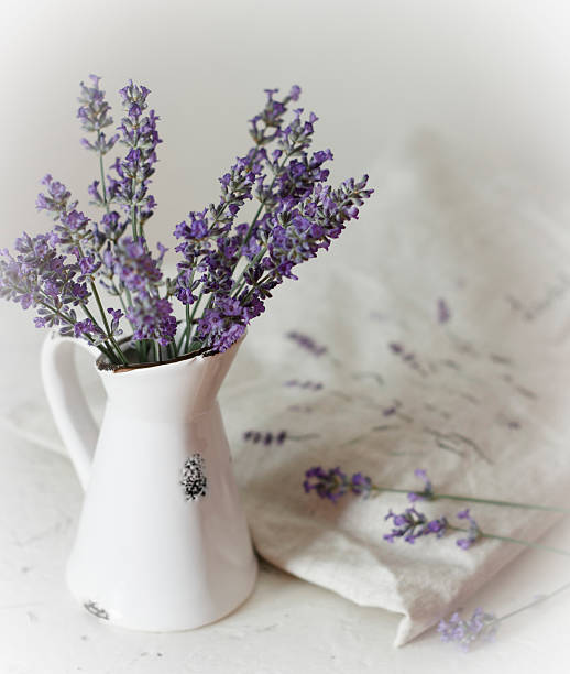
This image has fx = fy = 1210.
larger in reality the pitcher handle or the white ceramic pitcher - the white ceramic pitcher
the white ceramic pitcher depth - 19.4 inches
dist the pitcher handle located at <69, 401> to the white ceramic pitcher located at <152, 492> - 2.7 inches
the pitcher handle range from camera - 21.0 inches
